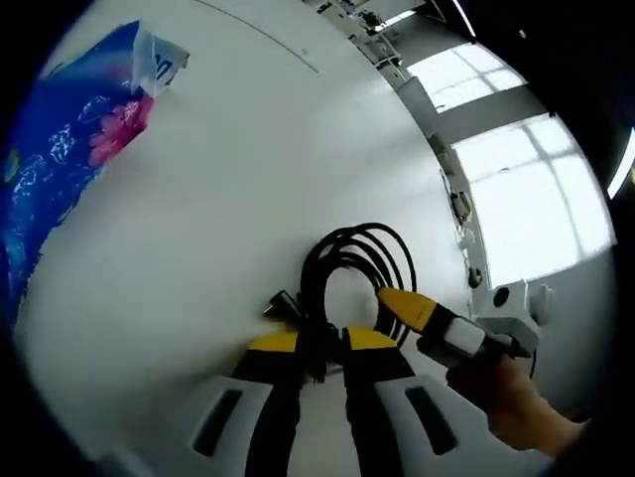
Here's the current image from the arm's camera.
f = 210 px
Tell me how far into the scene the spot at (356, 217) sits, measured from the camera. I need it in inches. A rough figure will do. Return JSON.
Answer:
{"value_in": 8}
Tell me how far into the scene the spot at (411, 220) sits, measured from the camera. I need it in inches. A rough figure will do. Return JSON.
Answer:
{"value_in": 13}
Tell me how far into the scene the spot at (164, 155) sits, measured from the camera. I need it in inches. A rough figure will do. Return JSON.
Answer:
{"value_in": 3}
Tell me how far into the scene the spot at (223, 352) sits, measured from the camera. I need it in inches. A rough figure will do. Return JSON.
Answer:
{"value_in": 3}
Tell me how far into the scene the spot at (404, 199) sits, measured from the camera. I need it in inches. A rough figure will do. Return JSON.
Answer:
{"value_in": 13}
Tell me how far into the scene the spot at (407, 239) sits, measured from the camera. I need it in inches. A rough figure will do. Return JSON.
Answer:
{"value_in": 12}
